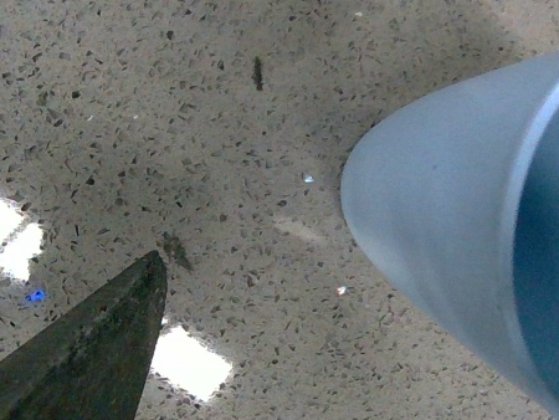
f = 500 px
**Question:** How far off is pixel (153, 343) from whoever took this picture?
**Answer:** 10.0 cm

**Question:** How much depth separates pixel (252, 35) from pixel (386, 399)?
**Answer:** 2.8 cm

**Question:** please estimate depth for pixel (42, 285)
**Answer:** 15.5 cm

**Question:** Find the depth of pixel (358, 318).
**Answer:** 18.4 cm

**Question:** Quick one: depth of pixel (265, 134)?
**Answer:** 16.7 cm

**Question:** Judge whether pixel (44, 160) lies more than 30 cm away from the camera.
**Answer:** No

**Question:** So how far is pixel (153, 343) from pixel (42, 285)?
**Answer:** 7.2 cm

